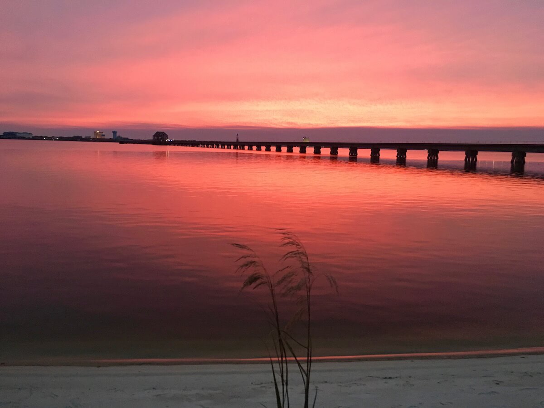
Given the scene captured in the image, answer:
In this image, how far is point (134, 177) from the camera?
5284cm

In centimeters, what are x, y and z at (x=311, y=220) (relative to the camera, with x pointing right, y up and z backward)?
(215, -91, -2548)

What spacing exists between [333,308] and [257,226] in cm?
1191

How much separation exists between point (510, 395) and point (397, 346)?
3182mm

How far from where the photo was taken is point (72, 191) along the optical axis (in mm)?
37625

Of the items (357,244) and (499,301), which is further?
(357,244)

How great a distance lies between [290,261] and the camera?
16.0 meters

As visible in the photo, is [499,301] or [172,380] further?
[499,301]

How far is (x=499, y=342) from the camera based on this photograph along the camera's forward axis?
9.73 m

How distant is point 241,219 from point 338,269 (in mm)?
10746

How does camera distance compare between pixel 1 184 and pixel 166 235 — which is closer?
pixel 166 235

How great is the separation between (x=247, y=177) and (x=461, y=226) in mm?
36941

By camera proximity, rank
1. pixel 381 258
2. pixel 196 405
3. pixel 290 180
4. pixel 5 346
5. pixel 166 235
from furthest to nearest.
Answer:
1. pixel 290 180
2. pixel 166 235
3. pixel 381 258
4. pixel 5 346
5. pixel 196 405

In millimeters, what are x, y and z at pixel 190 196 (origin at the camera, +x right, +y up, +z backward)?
(-6218, 568, -35250)

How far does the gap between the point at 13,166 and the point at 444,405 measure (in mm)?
75782

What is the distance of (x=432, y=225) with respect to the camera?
81.4ft

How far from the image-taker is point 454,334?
394 inches

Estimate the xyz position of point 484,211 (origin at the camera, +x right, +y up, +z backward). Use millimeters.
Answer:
(14243, -471, -31109)

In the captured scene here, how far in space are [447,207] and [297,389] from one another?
2855 centimetres

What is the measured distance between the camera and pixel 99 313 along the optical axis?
35.6ft

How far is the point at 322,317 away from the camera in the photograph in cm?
1094

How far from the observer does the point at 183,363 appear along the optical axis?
814 cm

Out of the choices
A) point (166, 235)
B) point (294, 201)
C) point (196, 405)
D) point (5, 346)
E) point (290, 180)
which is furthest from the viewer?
point (290, 180)
